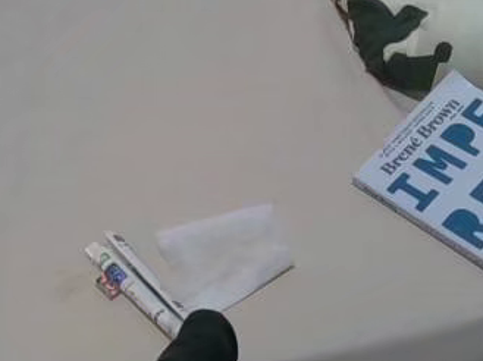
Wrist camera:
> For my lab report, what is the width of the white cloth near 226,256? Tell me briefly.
About 92mm across.
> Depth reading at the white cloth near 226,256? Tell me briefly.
Approximately 474mm.
